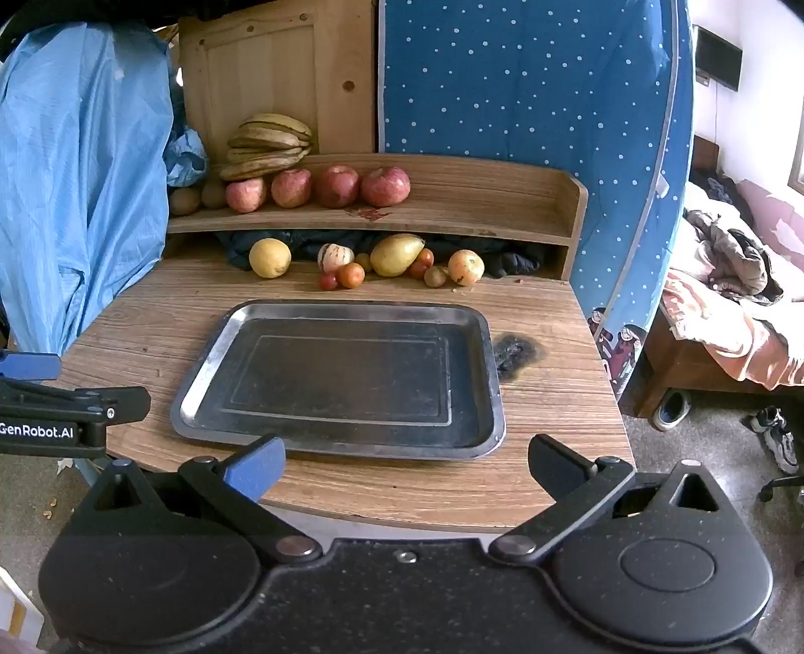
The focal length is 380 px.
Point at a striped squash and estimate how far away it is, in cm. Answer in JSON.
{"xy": [332, 258], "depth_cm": 45.6}
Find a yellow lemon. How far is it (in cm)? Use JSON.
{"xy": [270, 258], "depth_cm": 46.6}
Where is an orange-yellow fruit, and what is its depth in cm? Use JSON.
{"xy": [466, 267], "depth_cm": 43.5}
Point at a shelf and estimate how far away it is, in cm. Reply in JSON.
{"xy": [478, 201], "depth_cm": 51.7}
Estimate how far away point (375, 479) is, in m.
0.25
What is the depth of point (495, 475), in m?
0.25
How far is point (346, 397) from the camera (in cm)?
31.7
